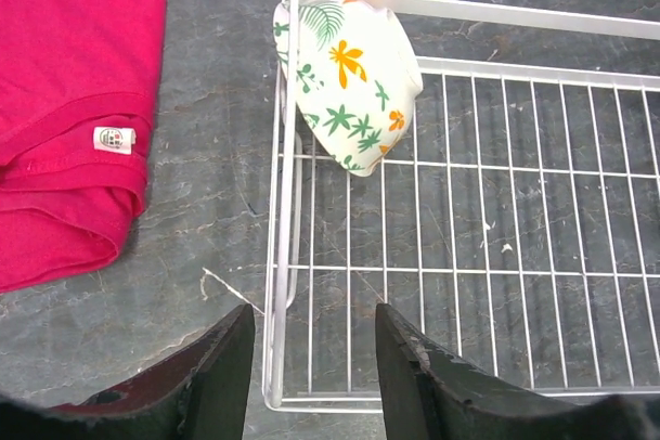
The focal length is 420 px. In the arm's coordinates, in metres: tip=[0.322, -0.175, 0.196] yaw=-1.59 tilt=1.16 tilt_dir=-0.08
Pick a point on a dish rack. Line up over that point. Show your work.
Dish rack: at (519, 255)
Spot straight below the gripper: (282, 349)
Error right in the image ≈ 0.203 m
Error up in the image ≈ 0.080 m
Image right, in the arm's axes = (cos(yaw), sin(yaw)) = (cos(-1.59), sin(-1.59)) = (-0.019, -1.000)
Image up, in the arm's axes = (-sin(yaw), cos(yaw)) = (1.000, -0.019)
Move = error right · image right + error up · image up = 0.203 · (-0.019, -1.000) + 0.080 · (1.000, -0.019) = (0.076, -0.205) m
Target = tip + move = (0.322, -0.175) + (0.076, -0.205) = (0.398, -0.380) m
Distance to move = √(0.076² + (-0.205)²) = 0.219 m
Lined up to begin with (within 0.02 m)? 0.219 ≥ 0.02, so no
